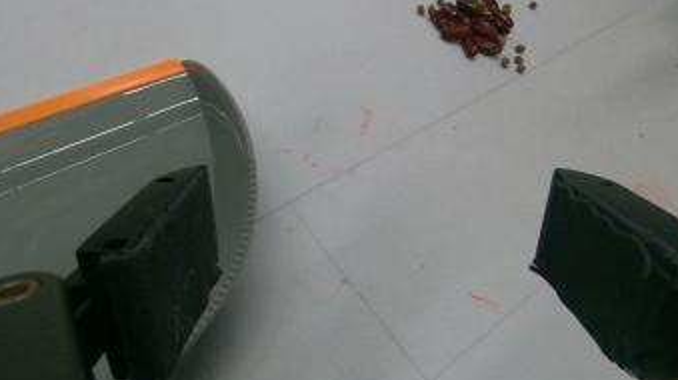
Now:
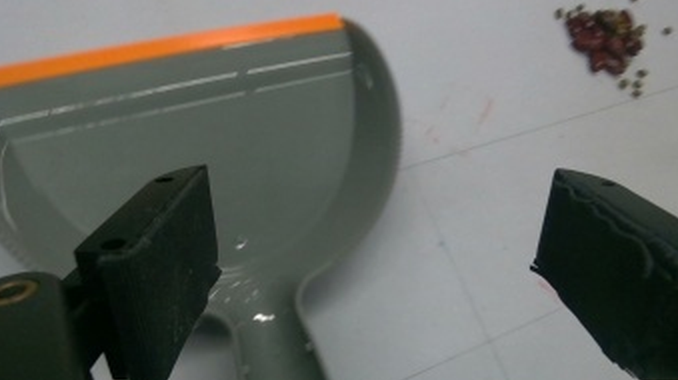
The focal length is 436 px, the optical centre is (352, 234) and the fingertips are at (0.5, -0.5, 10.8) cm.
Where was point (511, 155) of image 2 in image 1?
[404, 161]
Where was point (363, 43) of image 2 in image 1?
[206, 84]
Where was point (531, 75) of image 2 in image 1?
[406, 74]
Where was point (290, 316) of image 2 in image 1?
out of view
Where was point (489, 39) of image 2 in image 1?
[352, 49]
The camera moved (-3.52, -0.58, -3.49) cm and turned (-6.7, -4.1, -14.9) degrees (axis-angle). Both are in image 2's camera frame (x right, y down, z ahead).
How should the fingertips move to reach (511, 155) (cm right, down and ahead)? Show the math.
Match in image 1: (404, 161)
Lens distortion: small
Corrected for the turn = (404, 161) rotated by (6.7, 4.1, 14.9) degrees = (462, 127)
Parallax in x = 462 - 511 = -49 px
Pixels from centre = 462 - 352 = 110 px
Depth = (focal length × move right - pixels from centre × move ahead) / parallax = (436 × (-3.52) - 110 × (-3.49)) / (-49) = (-1534.72 - (-383.9)) / (-49) = -1150.82 / (-49) = 23.5 cm
Right of the camera = (x - centre x) × depth / focal length = (511 - 352) × 23.5 / 436 = 8.6 cm
Down from the camera = (y - centre y) × depth / focal length = (155 - 234) × 23.5 / 436 = -4.3 cm
From the fingertips = (right, down, depth) - fingertips = (8.6, -4.3, 23.5) - (0.5, -0.5, 10.8) = (8.1, -3.8, 12.7) cm
Would closing now pinch that exact spot? no
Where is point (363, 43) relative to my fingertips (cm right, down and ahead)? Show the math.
Match in image 1: (206, 84)
Lens distortion: small
Corrected for the turn = (206, 84) rotated by (6.7, 4.1, 14.9) degrees = (284, -2)
Parallax in x = 284 - 363 = -79 px
Pixels from centre = 284 - 352 = -68 px
Depth = (focal length × move right - pixels from centre × move ahead) / parallax = (436 × (-3.52) - (-68) × (-3.49)) / (-79) = (-1534.72 - 237.32) / (-79) = -1772.04 / (-79) = 22.4 cm
Right of the camera = (x - centre x) × depth / focal length = (363 - 352) × 22.4 / 436 = 0.6 cm
Down from the camera = (y - centre y) × depth / focal length = (43 - 234) × 22.4 / 436 = -9.8 cm
From the fingertips = (right, down, depth) - fingertips = (0.6, -9.8, 22.4) - (0.5, -0.5, 10.8) = (0.1, -9.3, 11.6) cm
Would closing now pinch that exact spot? no
